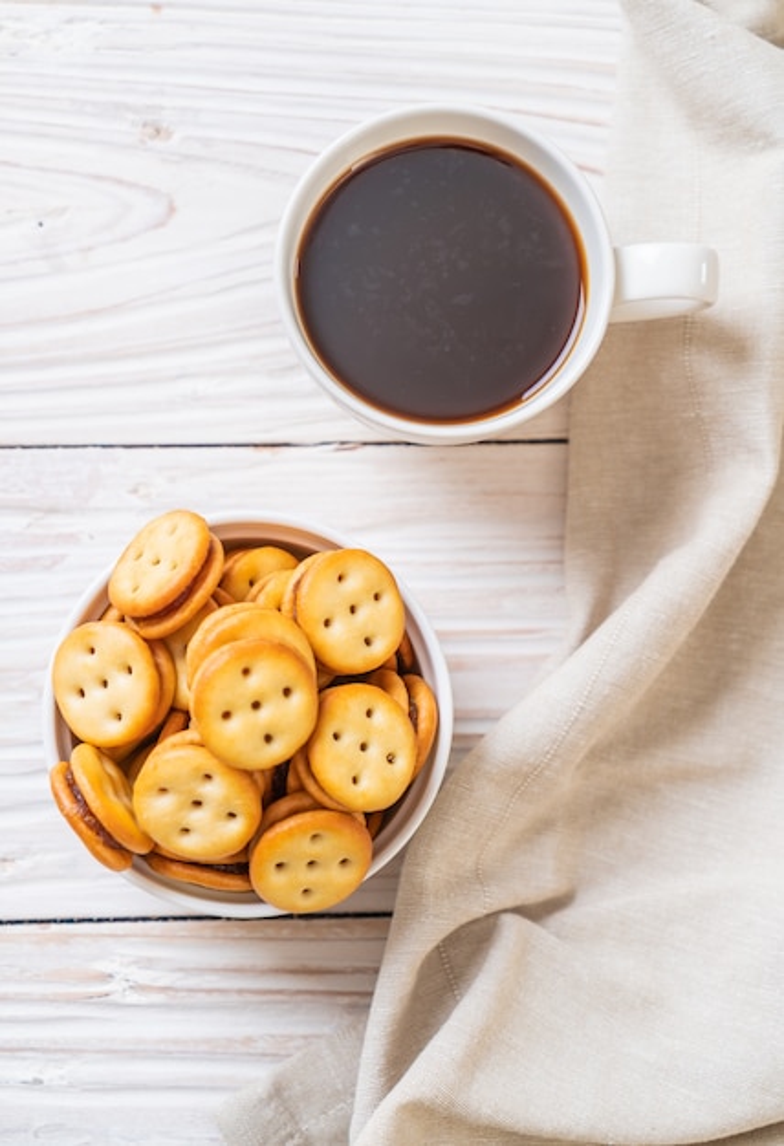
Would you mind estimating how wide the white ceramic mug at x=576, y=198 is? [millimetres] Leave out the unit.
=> 118
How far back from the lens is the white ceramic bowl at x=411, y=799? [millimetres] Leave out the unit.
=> 571
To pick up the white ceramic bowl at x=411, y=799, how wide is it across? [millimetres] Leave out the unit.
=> 111
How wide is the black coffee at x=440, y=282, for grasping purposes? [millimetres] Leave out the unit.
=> 76
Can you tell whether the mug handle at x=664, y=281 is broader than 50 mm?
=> No
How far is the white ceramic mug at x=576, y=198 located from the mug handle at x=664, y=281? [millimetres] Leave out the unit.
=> 37
